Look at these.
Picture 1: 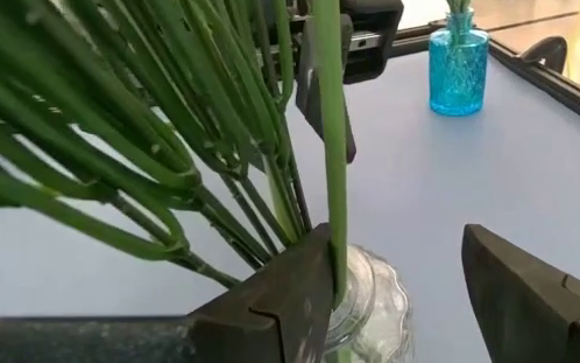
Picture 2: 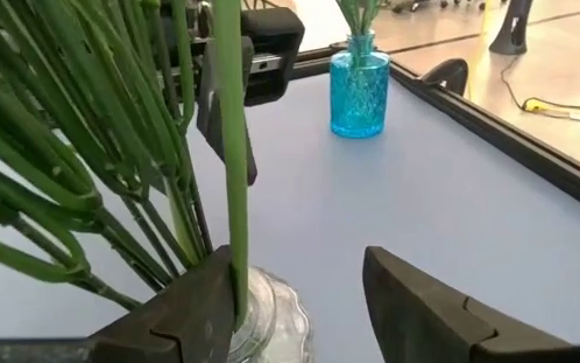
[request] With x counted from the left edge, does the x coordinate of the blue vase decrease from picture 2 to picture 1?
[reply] no
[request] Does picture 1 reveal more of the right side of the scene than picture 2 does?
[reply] no
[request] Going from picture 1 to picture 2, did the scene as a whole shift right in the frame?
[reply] no
